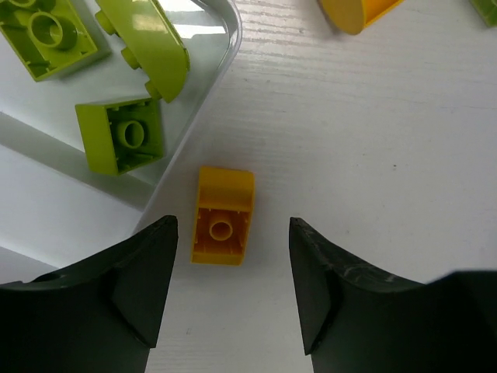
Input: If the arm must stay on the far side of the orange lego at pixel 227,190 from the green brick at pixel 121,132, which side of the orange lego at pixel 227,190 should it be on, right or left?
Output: right
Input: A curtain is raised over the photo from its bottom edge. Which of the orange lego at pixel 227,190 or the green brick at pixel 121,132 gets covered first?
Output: the orange lego
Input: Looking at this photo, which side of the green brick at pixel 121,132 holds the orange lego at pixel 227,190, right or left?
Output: right
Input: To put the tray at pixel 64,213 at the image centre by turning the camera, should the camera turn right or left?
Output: left
